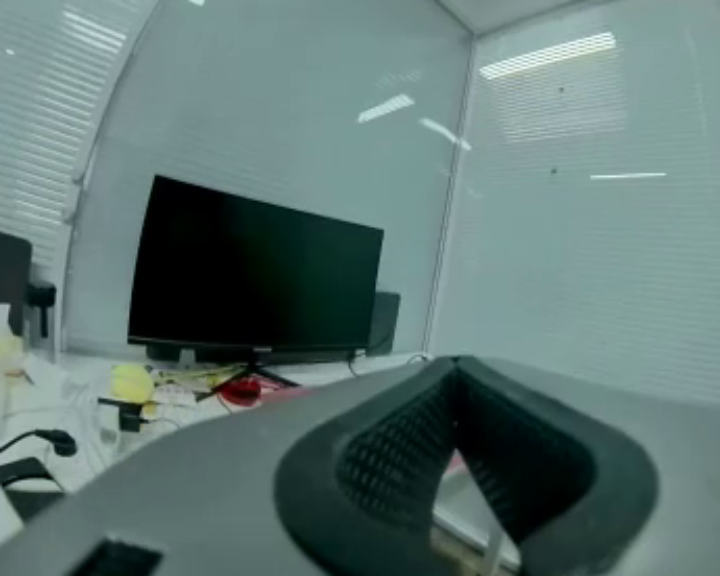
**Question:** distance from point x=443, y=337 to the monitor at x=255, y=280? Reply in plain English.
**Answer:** As the crow flies, point x=443, y=337 to the monitor at x=255, y=280 is 83.5 cm.

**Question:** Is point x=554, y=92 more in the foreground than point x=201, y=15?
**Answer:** No.

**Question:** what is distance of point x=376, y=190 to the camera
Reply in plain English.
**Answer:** The image puts point x=376, y=190 at a depth of 111.6 cm.

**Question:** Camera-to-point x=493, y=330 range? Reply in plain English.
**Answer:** Point x=493, y=330 lies at roughly 112.8 cm from the camera.

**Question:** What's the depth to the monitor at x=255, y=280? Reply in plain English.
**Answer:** Measured from the camera, the monitor at x=255, y=280 is 78.9 cm away.

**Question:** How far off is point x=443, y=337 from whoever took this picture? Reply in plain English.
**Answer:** From where the picture was taken, point x=443, y=337 is about 132.8 cm away.

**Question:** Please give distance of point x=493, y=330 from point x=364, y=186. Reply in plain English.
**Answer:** The vector from point x=493, y=330 to point x=364, y=186 has a length of 71.7 cm.

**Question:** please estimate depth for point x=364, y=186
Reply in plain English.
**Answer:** From where the picture was taken, point x=364, y=186 is about 108.4 cm away.

